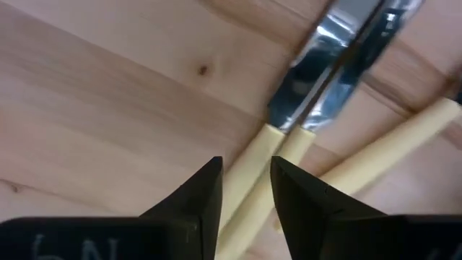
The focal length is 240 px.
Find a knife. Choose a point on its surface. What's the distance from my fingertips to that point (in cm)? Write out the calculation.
Where the fingertips would meet: pixel (252, 170), depth ≈ 10.9 cm
Knife: pixel (339, 27), depth ≈ 9.9 cm
Ahead = object depth - fingertip depth = 9.9 - 10.9 = -1.0 cm
Right of the fingertips ≈ 3.6 cm
Down from the fingertips ≈ -6.2 cm
Distance = √(ahead² + right² + down²) = √((-1.0)² + 3.6² + (-6.2)²) = 7.2 cm
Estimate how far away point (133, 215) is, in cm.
16.0
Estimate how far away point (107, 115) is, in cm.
11.9
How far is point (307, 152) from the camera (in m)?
0.133
